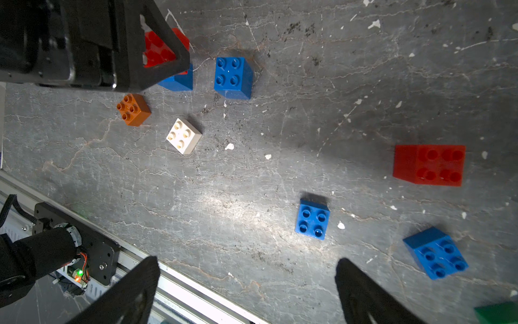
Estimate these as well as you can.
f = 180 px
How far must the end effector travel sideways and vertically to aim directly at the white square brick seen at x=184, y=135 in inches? Left 3.4 inches and up 0.5 inches.
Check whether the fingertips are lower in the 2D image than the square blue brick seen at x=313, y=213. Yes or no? Yes.
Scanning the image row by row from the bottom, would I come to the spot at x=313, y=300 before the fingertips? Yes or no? Yes.
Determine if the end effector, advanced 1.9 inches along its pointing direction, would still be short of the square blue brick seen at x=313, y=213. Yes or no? Yes.
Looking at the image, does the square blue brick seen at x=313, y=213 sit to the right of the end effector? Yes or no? Yes.
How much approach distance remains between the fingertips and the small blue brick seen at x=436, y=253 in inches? About 2.2 inches.
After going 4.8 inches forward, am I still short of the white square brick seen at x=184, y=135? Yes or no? Yes.
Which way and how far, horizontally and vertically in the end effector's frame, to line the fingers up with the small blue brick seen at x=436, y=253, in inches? Right 6.9 inches and down 2.4 inches.
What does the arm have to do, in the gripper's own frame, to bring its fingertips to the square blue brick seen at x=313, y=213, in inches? Right 2.7 inches, down 1.8 inches and forward 3.6 inches.
